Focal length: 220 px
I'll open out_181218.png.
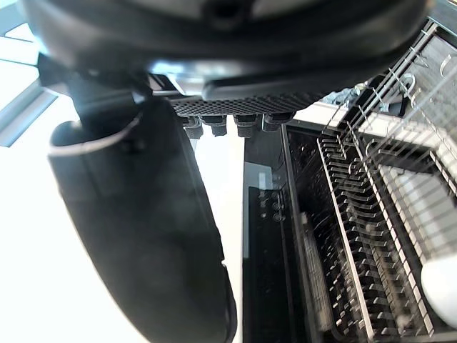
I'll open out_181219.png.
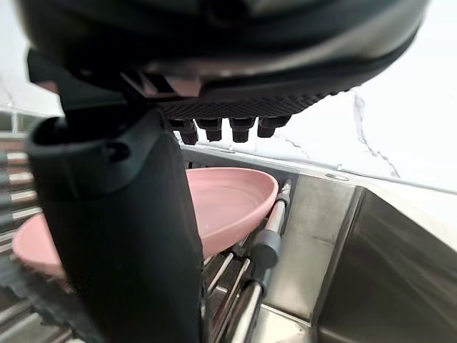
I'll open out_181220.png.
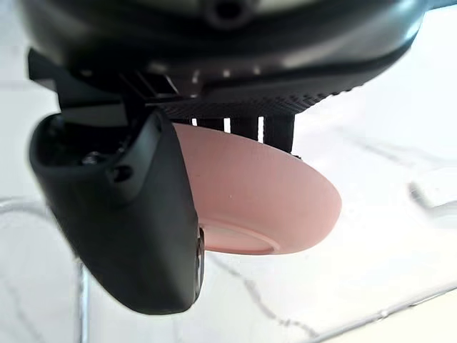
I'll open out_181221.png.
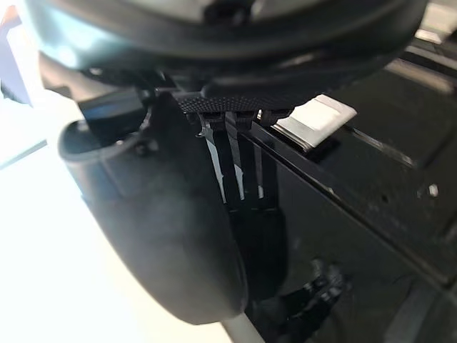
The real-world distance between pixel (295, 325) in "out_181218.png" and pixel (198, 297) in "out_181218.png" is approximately 295 millimeters.
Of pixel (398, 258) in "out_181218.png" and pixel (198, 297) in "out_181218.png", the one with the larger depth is pixel (398, 258) in "out_181218.png".
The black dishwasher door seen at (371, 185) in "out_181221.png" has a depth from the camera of 173 millimeters.
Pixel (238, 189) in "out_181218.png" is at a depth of 369 millimeters.
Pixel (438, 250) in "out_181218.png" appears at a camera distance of 411 millimeters.
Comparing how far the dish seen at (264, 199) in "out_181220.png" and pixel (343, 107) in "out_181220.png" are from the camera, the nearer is the dish seen at (264, 199) in "out_181220.png".
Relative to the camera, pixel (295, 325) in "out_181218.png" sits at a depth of 291 millimeters.
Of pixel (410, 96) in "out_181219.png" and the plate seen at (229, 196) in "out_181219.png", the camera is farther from pixel (410, 96) in "out_181219.png".
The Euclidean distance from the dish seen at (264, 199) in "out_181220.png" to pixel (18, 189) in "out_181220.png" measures 737 millimeters.
